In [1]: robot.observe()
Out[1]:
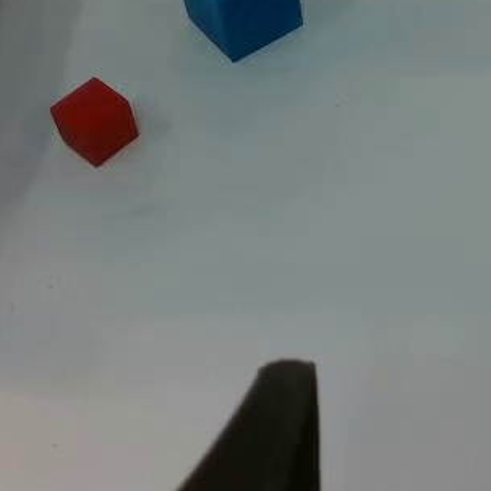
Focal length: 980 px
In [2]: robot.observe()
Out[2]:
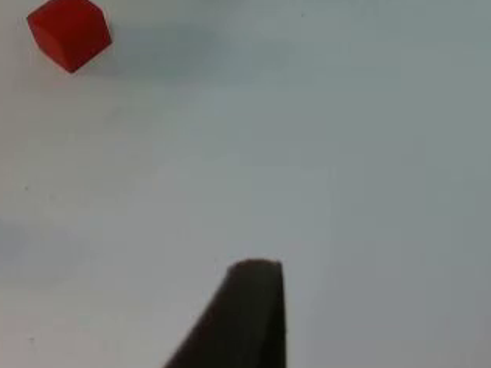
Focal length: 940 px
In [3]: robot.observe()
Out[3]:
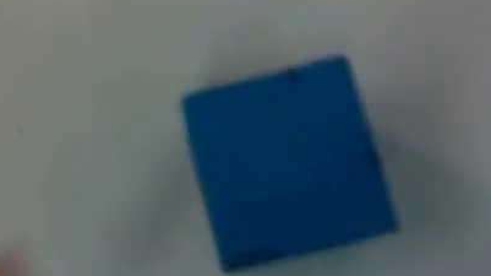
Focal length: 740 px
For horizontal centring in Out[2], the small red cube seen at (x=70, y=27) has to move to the right.
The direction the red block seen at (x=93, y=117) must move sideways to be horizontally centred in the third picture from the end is right.
